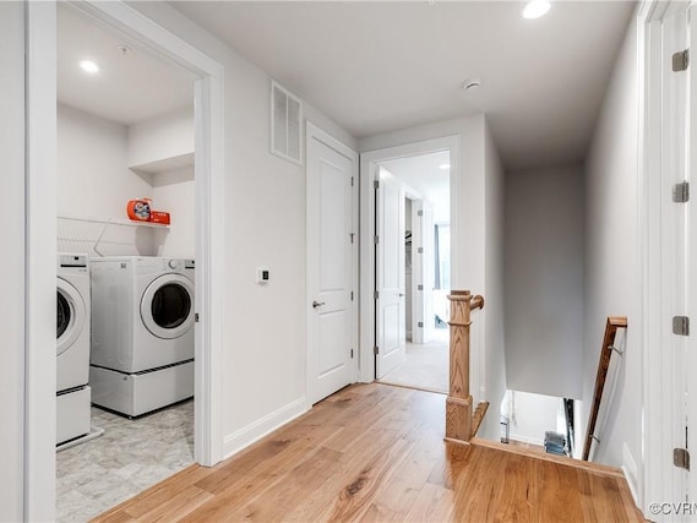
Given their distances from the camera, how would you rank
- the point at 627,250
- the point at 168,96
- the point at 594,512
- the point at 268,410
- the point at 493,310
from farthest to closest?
the point at 493,310, the point at 168,96, the point at 268,410, the point at 627,250, the point at 594,512

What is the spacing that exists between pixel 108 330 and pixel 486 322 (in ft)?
10.5

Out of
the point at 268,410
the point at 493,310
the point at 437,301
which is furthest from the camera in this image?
the point at 437,301

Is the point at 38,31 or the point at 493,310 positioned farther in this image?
the point at 493,310

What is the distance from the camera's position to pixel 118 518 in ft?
5.27

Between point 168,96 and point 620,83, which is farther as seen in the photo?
point 168,96

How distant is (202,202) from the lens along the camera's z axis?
208 cm

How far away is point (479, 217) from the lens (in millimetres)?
3200

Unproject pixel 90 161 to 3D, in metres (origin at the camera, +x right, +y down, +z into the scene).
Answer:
(-2.42, -0.94, 3.39)

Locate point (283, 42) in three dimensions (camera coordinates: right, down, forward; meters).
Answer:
(-0.39, -1.30, 2.20)

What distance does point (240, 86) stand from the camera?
2323mm

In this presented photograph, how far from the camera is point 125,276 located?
2791 mm

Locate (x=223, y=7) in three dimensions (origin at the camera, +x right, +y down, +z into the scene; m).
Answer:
(-0.65, -1.31, 1.90)

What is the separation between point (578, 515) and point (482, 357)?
5.15ft

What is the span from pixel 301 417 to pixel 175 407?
43.1 inches

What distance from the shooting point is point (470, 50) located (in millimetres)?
2319

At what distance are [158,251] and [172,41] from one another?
8.29 feet

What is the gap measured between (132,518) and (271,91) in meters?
2.54

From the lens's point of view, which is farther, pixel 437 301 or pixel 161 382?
pixel 437 301

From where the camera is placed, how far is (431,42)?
2.22 metres

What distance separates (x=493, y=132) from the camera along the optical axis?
372 centimetres

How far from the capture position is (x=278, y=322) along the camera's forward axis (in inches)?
105

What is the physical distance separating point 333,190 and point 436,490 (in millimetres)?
2393
